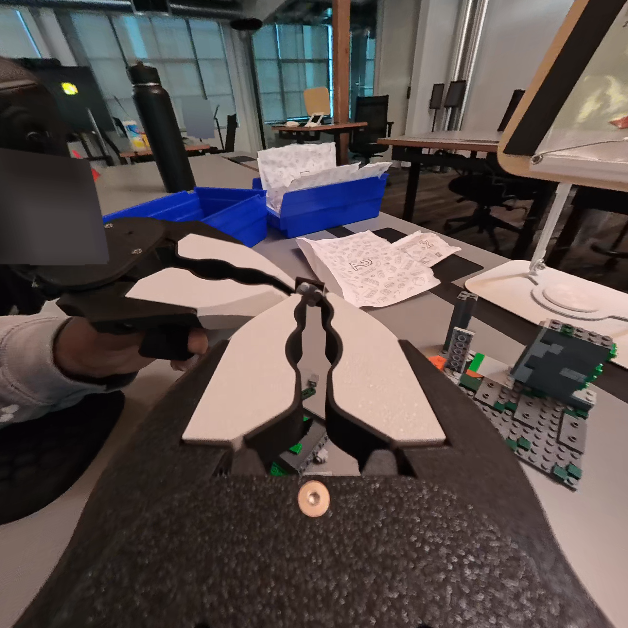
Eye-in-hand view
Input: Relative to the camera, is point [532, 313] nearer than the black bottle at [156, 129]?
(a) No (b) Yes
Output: (b)
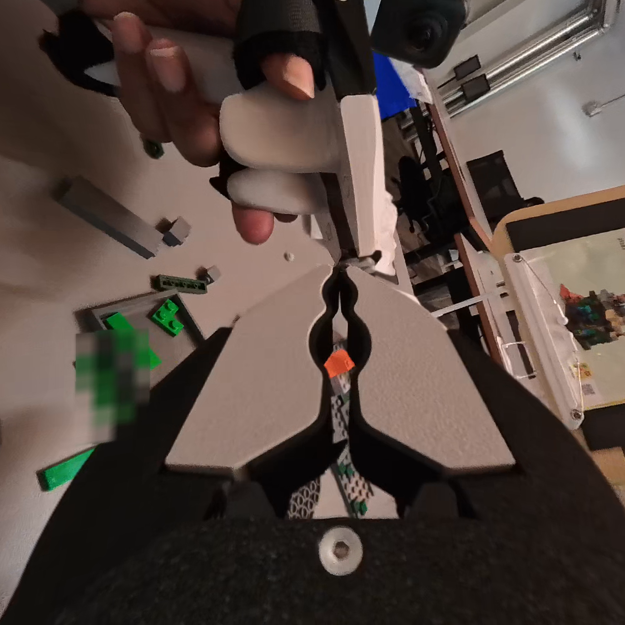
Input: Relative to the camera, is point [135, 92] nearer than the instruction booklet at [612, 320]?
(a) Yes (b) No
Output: (a)
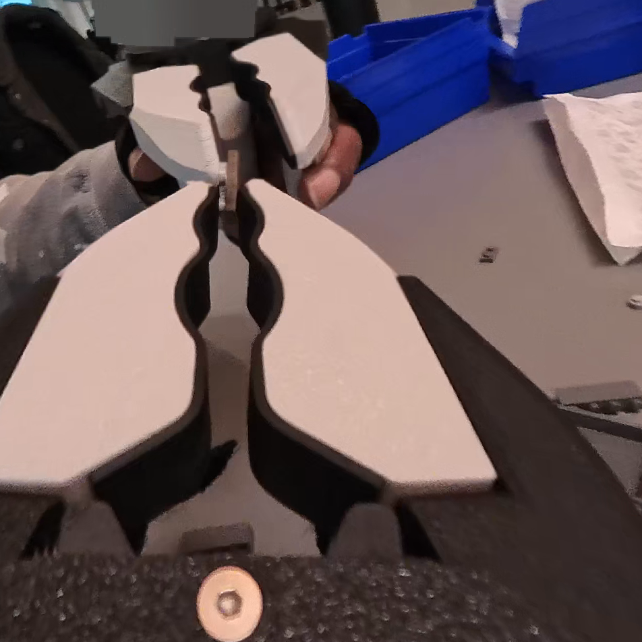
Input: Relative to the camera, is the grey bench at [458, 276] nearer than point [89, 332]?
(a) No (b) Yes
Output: (a)
